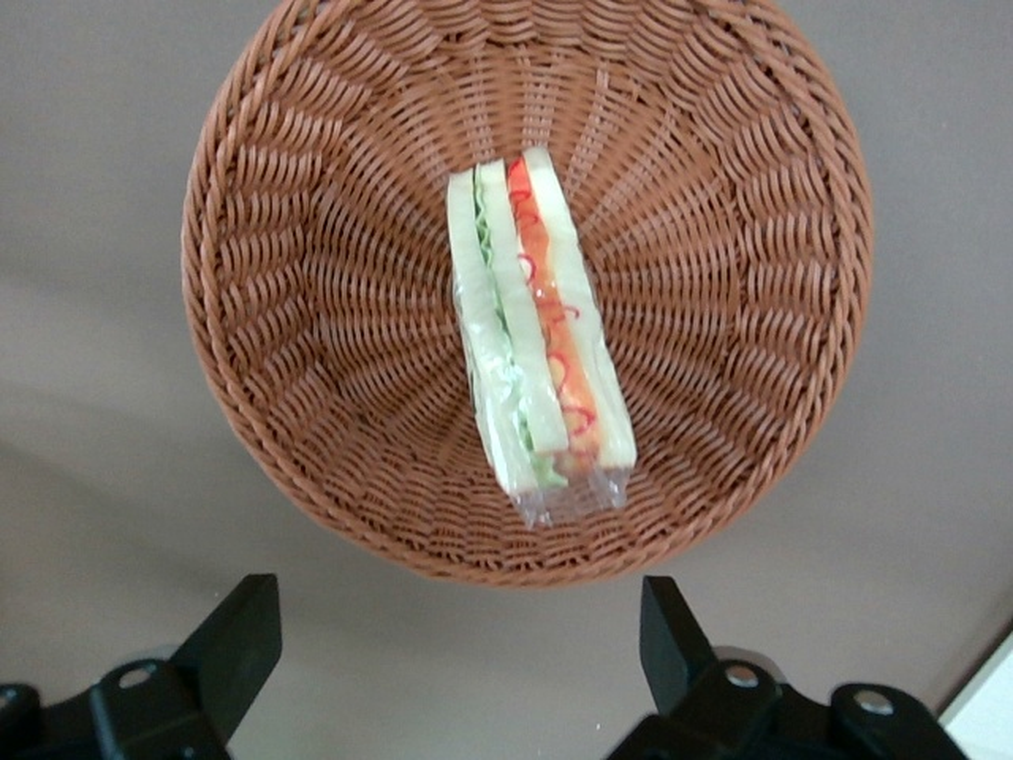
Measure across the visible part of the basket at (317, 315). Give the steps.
Real size ≈ 29.0 cm
Edge pixels: (184, 293), (868, 293)
Size in pixels = 868 − 184 = 684 px
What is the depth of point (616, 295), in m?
0.301
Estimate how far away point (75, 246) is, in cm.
31.7
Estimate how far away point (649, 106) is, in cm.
27.2
